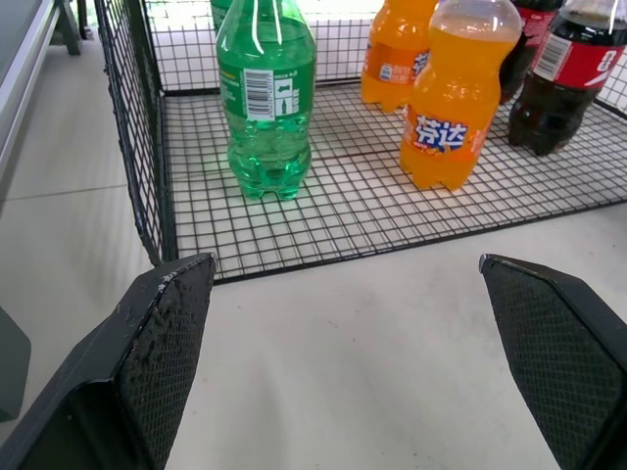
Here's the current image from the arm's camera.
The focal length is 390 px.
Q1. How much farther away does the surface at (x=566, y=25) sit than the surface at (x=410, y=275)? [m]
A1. 0.044

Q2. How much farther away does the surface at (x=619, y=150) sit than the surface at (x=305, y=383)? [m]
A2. 0.181

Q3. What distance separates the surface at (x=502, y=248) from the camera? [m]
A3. 0.273

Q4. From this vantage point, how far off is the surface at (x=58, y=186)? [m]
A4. 0.305

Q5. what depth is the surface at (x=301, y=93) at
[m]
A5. 0.246

